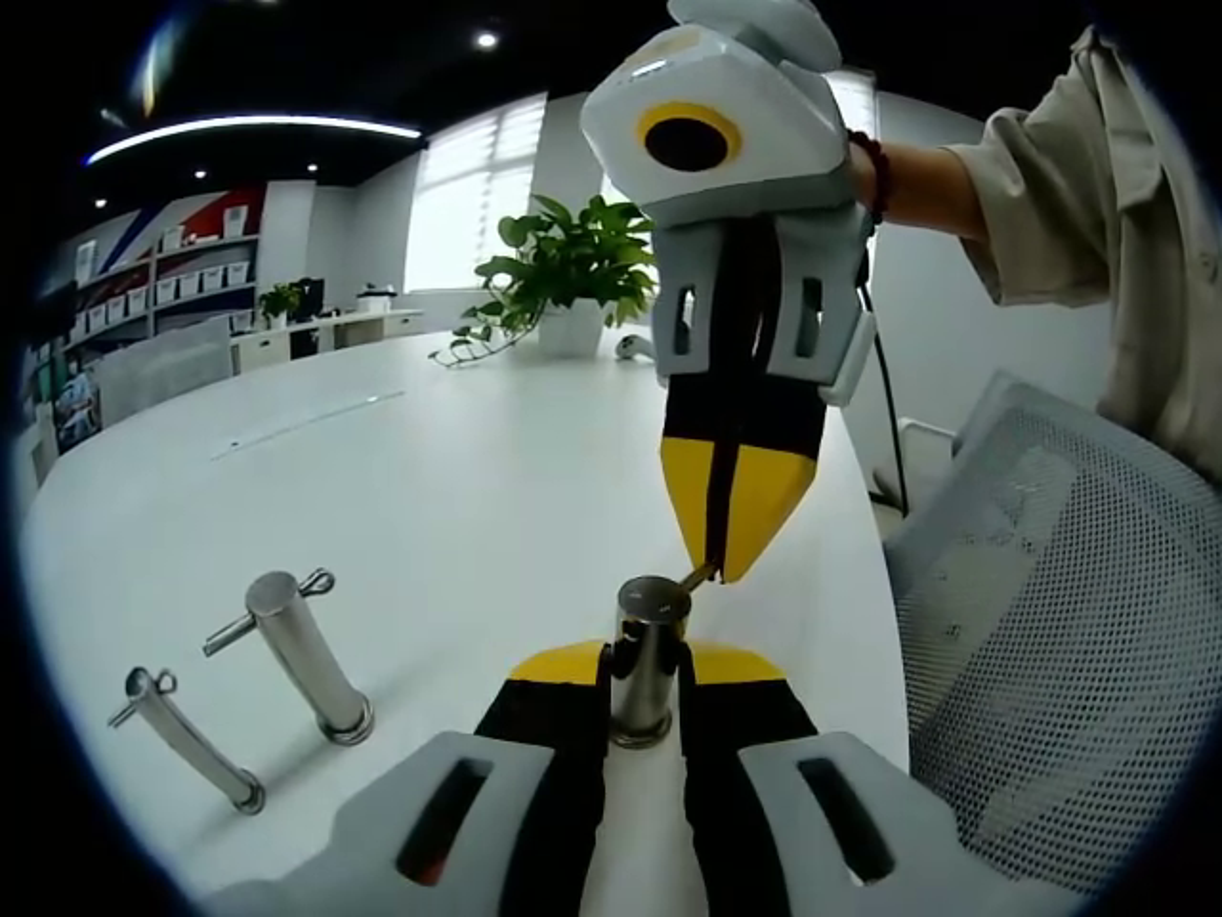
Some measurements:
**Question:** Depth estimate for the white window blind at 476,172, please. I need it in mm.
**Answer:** 2698 mm.

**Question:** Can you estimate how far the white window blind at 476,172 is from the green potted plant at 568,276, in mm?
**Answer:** 3276 mm.

